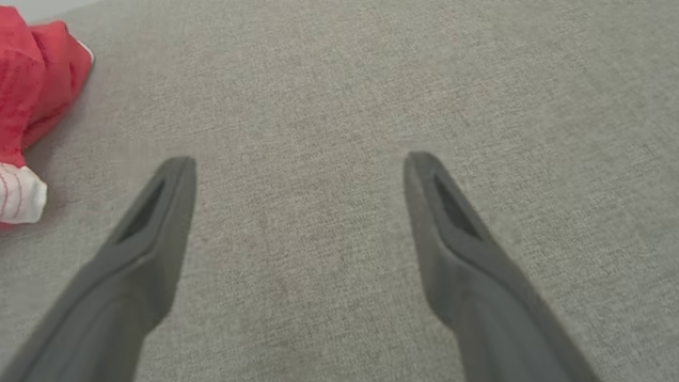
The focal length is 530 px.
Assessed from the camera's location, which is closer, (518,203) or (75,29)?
(518,203)

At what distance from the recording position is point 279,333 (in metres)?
0.181

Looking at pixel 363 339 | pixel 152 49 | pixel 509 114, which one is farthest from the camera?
pixel 152 49

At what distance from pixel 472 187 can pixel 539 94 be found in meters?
0.060

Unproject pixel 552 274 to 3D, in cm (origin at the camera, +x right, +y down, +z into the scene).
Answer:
(7.0, 2.7, 17.8)

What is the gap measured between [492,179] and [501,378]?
14.4cm

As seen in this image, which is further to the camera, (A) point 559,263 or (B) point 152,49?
(B) point 152,49

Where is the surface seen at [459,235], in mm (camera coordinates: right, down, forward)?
(20, 7, 90)

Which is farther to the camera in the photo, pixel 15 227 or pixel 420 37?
pixel 420 37

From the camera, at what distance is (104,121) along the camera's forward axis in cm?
27.5

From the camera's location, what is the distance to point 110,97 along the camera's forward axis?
11.42 inches

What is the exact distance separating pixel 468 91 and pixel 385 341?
0.125m

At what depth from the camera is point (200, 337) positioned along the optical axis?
0.186m

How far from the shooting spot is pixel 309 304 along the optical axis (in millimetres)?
186

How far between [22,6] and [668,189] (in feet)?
2.133

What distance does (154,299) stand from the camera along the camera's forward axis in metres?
0.086

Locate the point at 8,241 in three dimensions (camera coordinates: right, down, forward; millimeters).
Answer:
(-148, 23, 229)

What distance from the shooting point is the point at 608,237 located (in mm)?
183

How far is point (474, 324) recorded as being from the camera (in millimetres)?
80

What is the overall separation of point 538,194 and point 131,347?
0.529 ft

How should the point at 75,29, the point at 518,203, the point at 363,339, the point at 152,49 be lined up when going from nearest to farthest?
the point at 363,339 < the point at 518,203 < the point at 152,49 < the point at 75,29

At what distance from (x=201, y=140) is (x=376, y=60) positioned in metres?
0.098

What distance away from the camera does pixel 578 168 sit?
0.203m
